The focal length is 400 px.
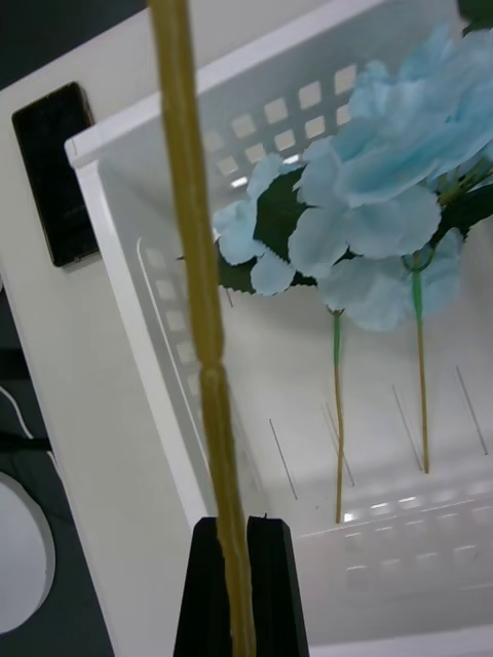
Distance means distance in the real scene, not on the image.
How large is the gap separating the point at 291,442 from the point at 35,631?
361 millimetres

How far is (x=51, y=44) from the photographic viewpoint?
1.319 feet

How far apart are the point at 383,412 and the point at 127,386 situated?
237 millimetres

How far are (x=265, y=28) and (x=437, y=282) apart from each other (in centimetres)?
27.1

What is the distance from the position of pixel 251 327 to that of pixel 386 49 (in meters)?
0.220

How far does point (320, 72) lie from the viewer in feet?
0.839

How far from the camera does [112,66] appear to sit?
386mm

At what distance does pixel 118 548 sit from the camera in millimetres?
403

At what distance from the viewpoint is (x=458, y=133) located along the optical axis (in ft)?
0.609

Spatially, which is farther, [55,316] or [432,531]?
[55,316]

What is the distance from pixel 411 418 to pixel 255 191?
0.216 m

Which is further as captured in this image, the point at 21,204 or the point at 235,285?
the point at 21,204

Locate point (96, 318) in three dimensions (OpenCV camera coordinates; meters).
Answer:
(-0.147, -0.010, 0.399)

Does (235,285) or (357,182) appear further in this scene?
(235,285)

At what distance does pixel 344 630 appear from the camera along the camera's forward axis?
24.2 centimetres

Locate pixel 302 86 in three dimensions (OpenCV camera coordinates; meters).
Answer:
(0.038, -0.159, 0.263)

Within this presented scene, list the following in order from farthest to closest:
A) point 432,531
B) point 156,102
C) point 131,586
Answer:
1. point 131,586
2. point 432,531
3. point 156,102

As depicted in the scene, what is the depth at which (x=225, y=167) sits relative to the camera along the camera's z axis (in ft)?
1.056

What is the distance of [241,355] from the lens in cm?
35.7

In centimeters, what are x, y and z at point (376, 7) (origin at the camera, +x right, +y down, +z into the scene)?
(7.4, -17.9, 22.2)

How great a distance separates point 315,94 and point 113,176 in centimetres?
15.2

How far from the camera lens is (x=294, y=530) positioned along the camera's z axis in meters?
0.350

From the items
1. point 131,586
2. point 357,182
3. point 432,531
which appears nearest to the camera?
point 357,182
